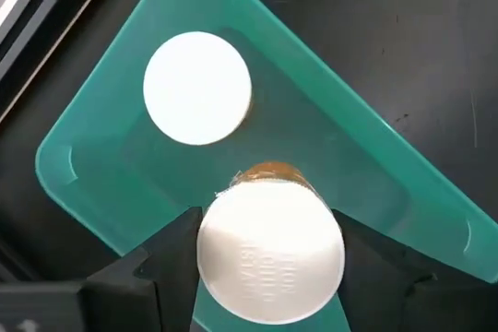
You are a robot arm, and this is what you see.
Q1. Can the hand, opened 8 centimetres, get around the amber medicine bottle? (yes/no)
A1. Yes

